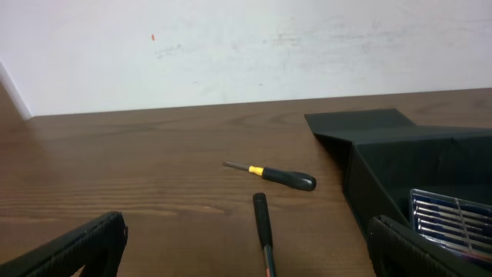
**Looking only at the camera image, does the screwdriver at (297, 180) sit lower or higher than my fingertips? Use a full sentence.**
In the camera image, the screwdriver at (297, 180) appears higher than the fingertips.

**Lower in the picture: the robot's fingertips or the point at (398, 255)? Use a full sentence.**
The point at (398, 255) is lower in the picture.

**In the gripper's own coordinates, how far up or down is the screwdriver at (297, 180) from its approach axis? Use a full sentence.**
The up/down move of the end effector in its own frame that lines it up with the screwdriver at (297, 180) is 5.2in down.

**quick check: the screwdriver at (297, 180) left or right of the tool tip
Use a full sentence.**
To grasp the screwdriver at (297, 180), the jaws have to slide right.

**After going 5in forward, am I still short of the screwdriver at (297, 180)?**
yes

